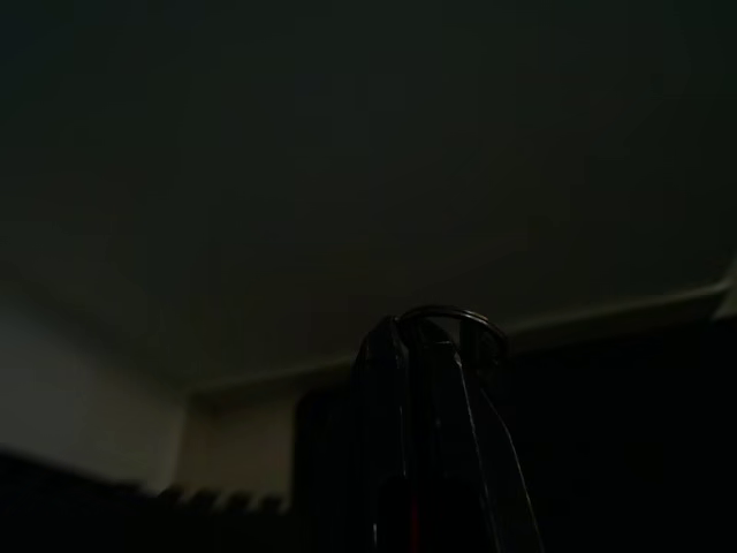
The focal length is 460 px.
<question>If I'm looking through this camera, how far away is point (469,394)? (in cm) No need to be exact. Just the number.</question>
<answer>7</answer>
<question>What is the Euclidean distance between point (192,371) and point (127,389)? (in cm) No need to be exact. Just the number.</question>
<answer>10</answer>
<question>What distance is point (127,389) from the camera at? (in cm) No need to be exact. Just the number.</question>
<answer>75</answer>
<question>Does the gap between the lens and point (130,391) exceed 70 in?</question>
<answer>No.</answer>
